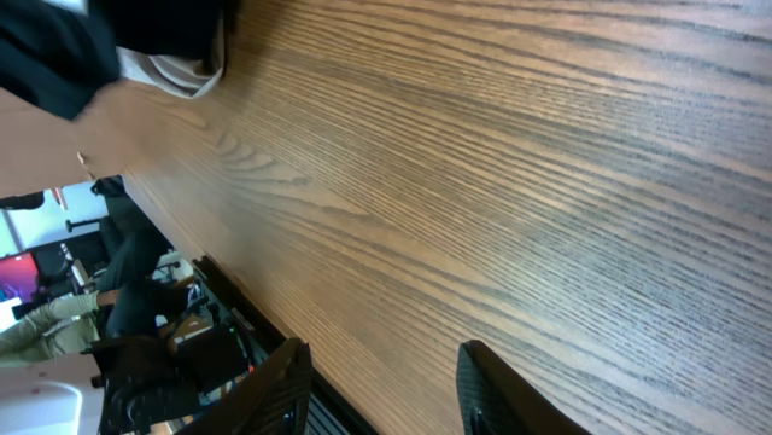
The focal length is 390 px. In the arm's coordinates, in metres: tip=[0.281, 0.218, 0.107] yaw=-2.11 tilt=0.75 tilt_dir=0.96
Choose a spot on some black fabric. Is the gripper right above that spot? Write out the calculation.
Black fabric: at (60, 64)
Where the gripper would land: (564, 222)
Gap right in the picture ≈ -0.304 m
Gap up in the picture ≈ 0.065 m
Picture right, in the arm's axes = (cos(yaw), sin(yaw)) = (cos(-2.11), sin(-2.11)) = (-0.513, -0.858)
Picture up, in the arm's axes = (-sin(yaw), cos(yaw)) = (0.858, -0.513)
Move = gap right * picture right + gap up * picture up = -0.304 * (-0.513, -0.858) + 0.065 * (0.858, -0.513) = (0.212, 0.227) m
Target = tip + move = (0.281, 0.218) + (0.212, 0.227) = (0.493, 0.445) m
Length of the move = sqrt(0.212^2 + 0.227^2) = 0.311 m
Lined up (within 0.02 m)? 0.311 >= 0.02, so no
